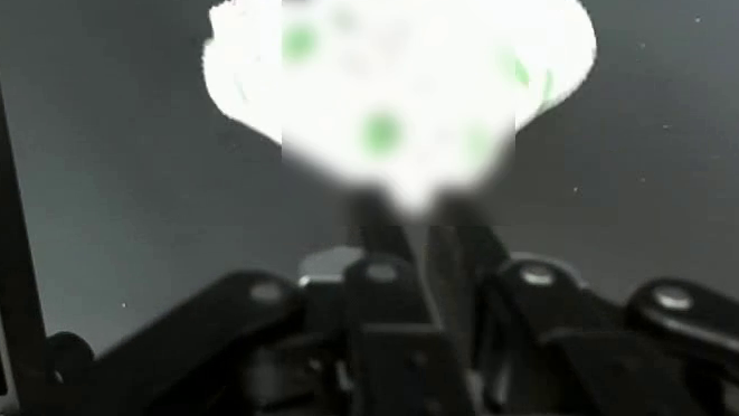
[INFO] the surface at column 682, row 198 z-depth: 47.2 centimeters
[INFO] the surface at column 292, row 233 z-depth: 53.6 centimeters
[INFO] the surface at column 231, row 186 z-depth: 53.1 centimeters
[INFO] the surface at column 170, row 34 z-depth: 49.4 centimeters
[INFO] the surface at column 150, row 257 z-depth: 57.1 centimeters
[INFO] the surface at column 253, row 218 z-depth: 53.8 centimeters
